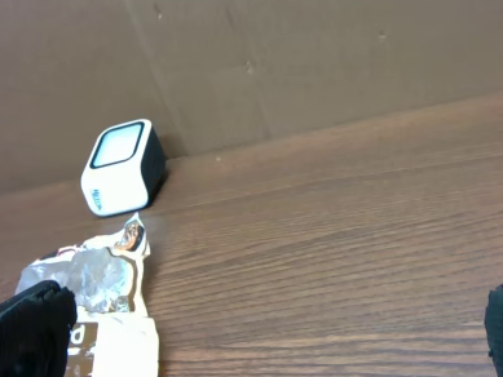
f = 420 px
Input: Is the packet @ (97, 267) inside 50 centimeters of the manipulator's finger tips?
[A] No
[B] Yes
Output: [B] Yes
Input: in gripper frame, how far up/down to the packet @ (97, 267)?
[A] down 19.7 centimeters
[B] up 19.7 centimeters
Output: [A] down 19.7 centimeters
